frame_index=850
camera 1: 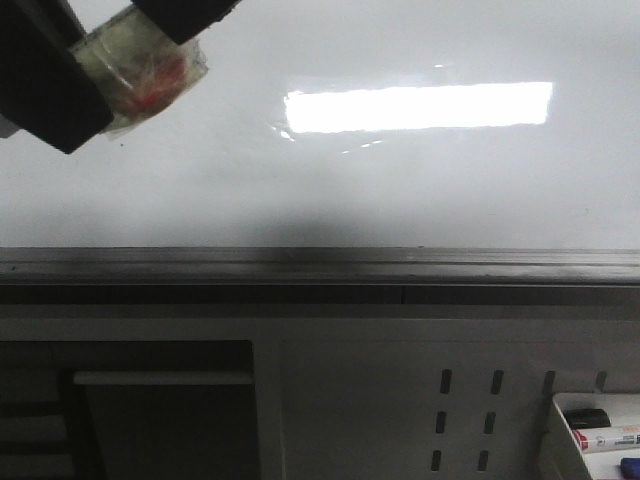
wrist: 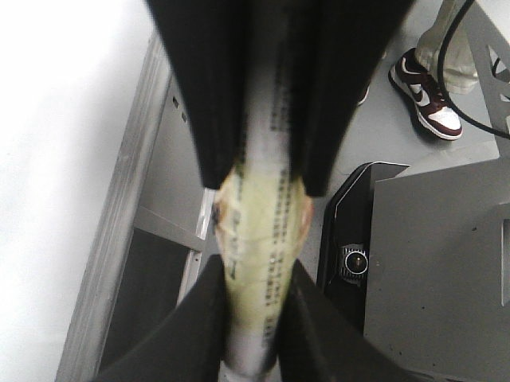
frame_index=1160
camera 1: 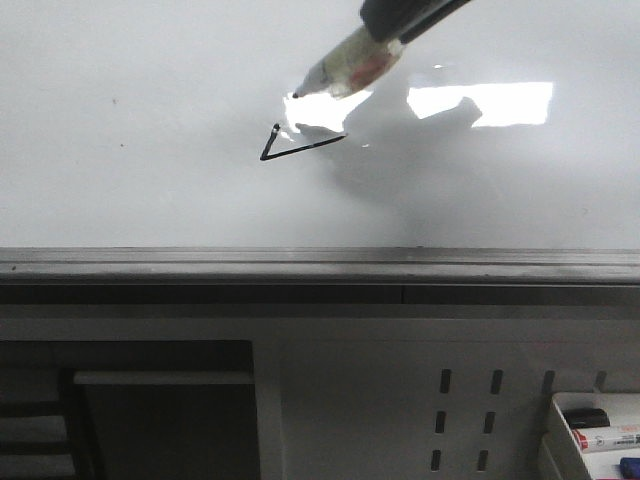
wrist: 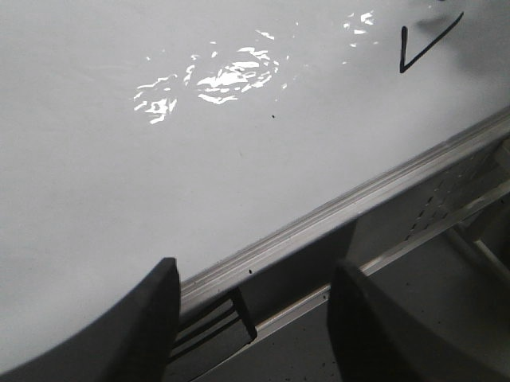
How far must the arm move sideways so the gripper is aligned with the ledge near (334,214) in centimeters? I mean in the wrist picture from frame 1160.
Around 5.6 centimetres right.
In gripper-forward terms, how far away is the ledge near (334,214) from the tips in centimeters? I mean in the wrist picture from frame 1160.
I'd say 14.2 centimetres.
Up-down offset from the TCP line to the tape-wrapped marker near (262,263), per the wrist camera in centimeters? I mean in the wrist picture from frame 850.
Offset is 2.0 centimetres up.
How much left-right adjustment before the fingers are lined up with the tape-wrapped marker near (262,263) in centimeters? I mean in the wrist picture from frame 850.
0.2 centimetres right, roughly.
